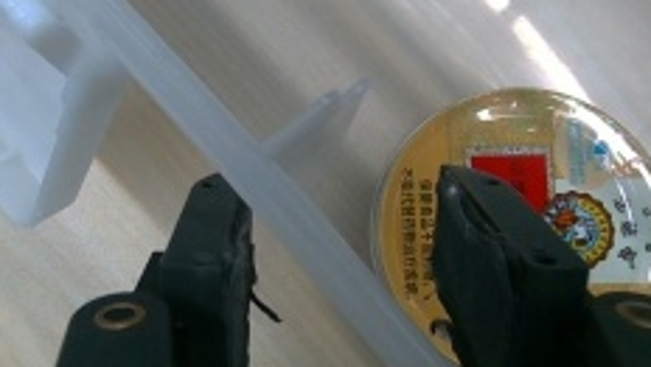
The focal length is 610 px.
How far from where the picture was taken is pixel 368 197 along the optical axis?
6.71 inches

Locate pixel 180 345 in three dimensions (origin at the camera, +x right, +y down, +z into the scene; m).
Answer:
(-0.017, 0.019, 0.072)

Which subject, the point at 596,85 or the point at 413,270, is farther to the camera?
the point at 596,85

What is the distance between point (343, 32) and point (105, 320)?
127 millimetres

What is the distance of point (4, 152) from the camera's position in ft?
0.375

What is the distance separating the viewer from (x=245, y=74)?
173 millimetres

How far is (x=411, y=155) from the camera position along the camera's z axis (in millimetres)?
147

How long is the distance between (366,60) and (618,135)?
6.8 centimetres

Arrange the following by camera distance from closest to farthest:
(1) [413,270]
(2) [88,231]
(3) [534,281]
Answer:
1. (3) [534,281]
2. (1) [413,270]
3. (2) [88,231]

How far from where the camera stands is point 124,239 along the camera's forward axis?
0.544 feet

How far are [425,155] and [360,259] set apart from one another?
0.037 m

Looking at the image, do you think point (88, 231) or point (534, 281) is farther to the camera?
point (88, 231)

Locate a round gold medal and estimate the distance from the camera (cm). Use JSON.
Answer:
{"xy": [542, 180], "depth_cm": 14.7}

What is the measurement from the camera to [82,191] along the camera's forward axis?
0.546 ft

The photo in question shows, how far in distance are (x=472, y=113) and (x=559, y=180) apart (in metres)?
0.026

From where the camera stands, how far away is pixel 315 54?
17.4cm

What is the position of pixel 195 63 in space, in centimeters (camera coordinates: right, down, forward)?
(-3.7, -3.5, 17.2)

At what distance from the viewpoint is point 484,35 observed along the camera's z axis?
0.178 meters
